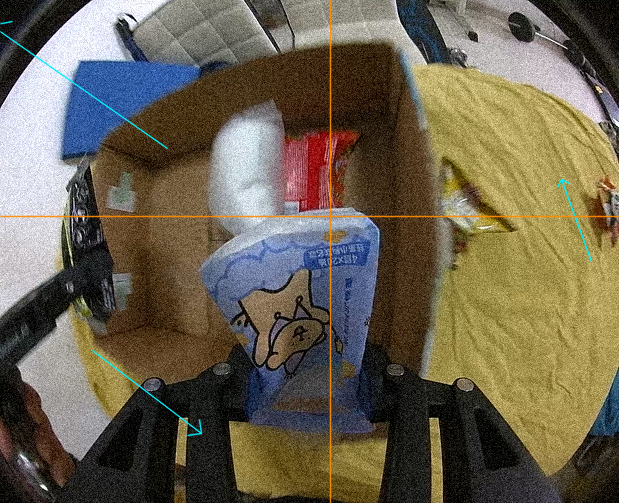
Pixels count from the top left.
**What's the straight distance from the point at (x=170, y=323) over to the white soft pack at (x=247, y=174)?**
Just about 9.4 inches.

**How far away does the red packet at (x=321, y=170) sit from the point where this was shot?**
It's 7.4 inches away.

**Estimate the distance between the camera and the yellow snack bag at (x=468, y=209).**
The depth is 5.9 inches.

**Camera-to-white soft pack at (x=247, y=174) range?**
It's 6.3 inches away.

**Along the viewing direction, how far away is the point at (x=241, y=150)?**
6.2 inches from the camera.

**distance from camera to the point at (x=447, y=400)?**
The camera is 2.5 inches from the point at (x=447, y=400).

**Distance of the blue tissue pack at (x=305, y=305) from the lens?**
Depth: 3.2 inches.

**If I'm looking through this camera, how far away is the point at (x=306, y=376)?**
Maybe 3.6 inches.

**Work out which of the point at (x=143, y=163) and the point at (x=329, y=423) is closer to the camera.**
The point at (x=329, y=423) is in front.

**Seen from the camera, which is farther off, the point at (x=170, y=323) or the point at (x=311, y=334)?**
The point at (x=170, y=323) is further.

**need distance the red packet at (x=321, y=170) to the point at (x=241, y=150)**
About 2.7 inches apart.

